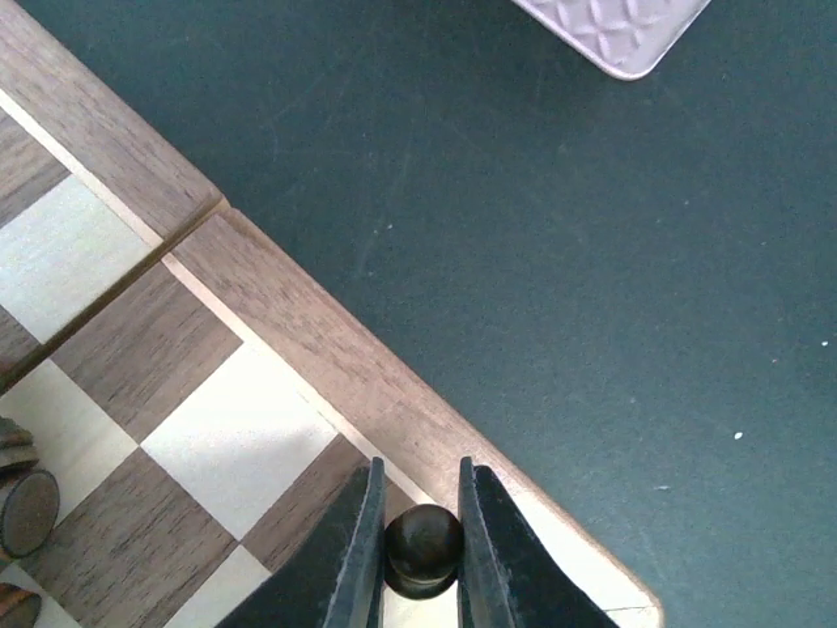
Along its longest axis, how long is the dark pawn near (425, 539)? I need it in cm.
roughly 1.4 centimeters

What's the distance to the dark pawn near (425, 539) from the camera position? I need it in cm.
roughly 7.2 centimeters

